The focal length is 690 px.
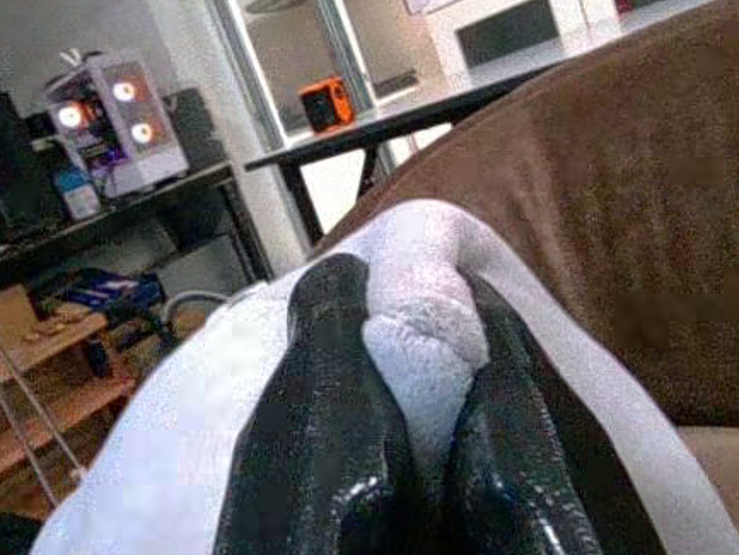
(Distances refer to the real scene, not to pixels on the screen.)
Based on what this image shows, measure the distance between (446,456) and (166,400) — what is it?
58 millimetres

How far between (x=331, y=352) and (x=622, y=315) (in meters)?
0.617

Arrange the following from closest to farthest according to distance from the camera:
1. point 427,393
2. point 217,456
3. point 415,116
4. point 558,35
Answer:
1. point 427,393
2. point 217,456
3. point 415,116
4. point 558,35

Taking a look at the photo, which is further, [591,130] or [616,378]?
[591,130]

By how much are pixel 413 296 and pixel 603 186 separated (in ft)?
1.997

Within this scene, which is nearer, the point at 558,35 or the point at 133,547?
the point at 133,547

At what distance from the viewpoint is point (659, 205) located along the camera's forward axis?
61.0cm

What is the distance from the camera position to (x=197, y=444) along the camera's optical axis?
9.6 cm

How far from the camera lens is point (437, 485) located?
0.065 m

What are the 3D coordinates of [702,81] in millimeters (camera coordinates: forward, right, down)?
(600, 290, -171)

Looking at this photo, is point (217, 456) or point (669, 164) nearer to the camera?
point (217, 456)

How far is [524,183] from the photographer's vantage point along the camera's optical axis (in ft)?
2.197

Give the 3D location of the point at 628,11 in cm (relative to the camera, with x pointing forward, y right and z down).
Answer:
(130.7, 49.8, -51.1)

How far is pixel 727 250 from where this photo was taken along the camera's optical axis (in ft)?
1.901

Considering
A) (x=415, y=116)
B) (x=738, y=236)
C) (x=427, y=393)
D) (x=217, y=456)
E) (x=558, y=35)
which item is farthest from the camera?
(x=558, y=35)

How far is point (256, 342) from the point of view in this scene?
4.14 inches

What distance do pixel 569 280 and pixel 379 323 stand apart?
610 mm

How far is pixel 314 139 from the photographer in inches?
43.36

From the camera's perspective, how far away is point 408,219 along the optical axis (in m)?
0.103

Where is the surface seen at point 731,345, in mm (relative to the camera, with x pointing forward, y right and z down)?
(595, 304, 57)

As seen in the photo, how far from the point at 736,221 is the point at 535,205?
0.558 ft

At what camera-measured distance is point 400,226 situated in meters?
0.101

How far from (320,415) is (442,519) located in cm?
1.5
